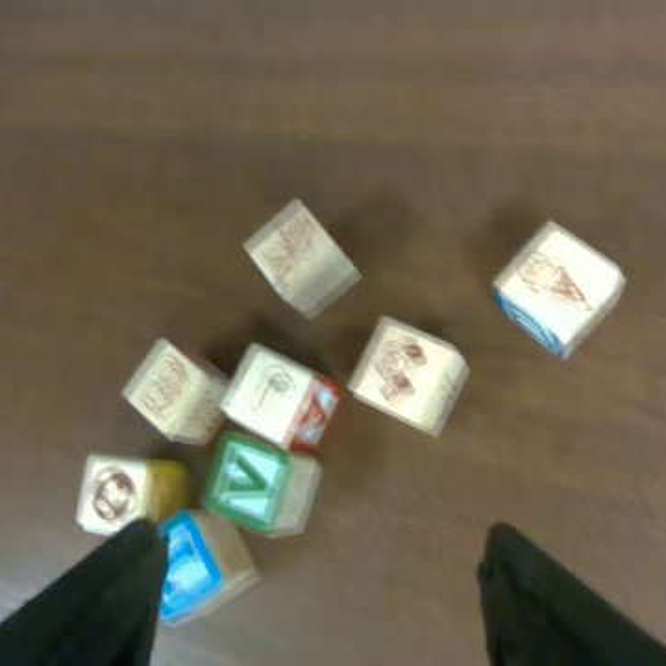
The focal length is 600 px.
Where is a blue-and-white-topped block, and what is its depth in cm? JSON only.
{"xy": [559, 283], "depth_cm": 20.5}
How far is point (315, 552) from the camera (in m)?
0.243
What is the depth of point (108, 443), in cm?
29.0
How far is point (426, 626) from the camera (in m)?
0.222
